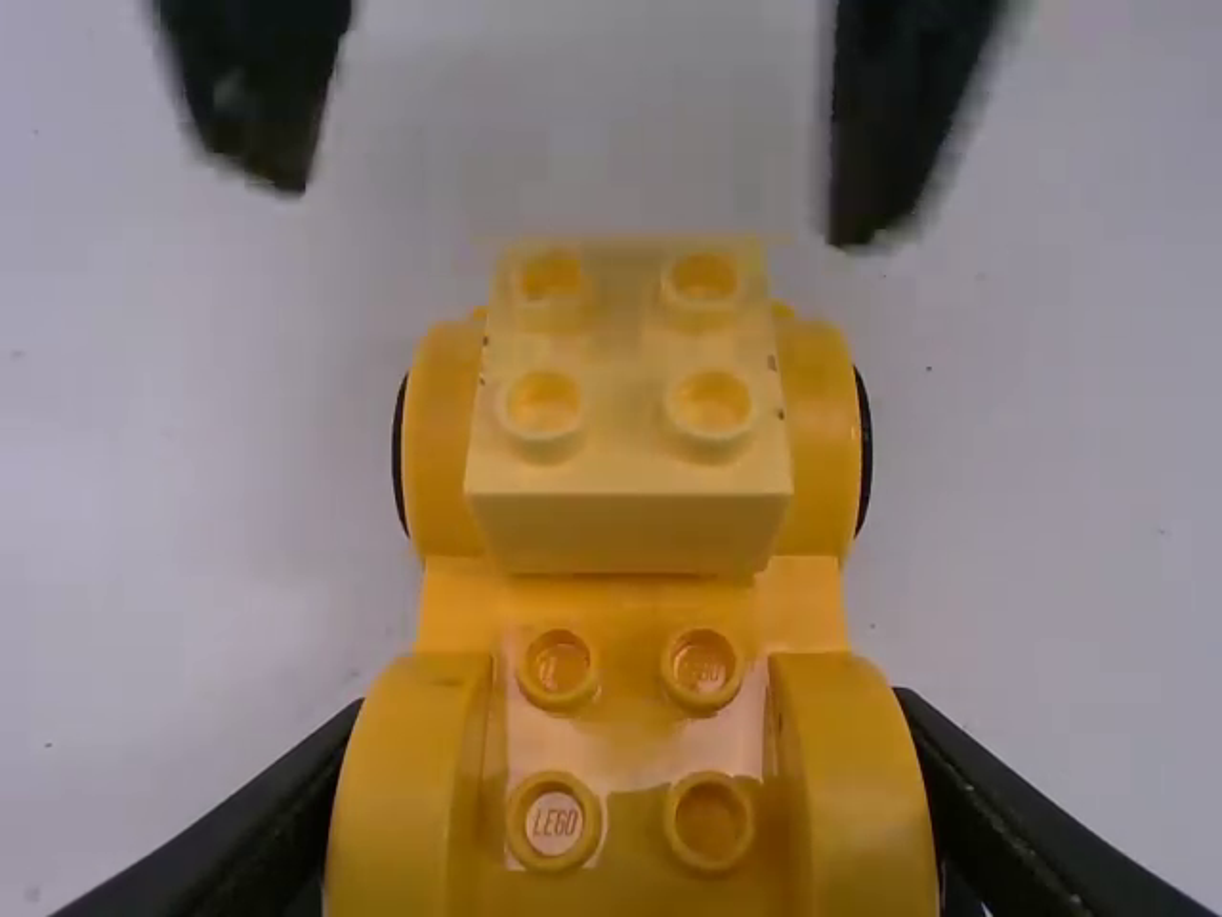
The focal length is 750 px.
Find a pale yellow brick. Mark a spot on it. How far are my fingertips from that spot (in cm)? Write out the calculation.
Where the fingertips would meet: at (631, 736), depth ≈ 9.5 cm
Pale yellow brick: at (629, 518), depth ≈ 7.5 cm
Forward = object depth - fingertip depth = 7.5 - 9.5 = -2.0 cm
Right of the fingertips ≈ 0.0 cm
Down from the fingertips ≈ -2.9 cm
Straight-line distance = √(forward² + right² + down²) = √((-2.0)² + 0.0² + (-2.9)²) = 3.5 cm
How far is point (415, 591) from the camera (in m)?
0.11
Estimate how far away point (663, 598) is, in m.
0.09
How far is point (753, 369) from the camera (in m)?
0.08
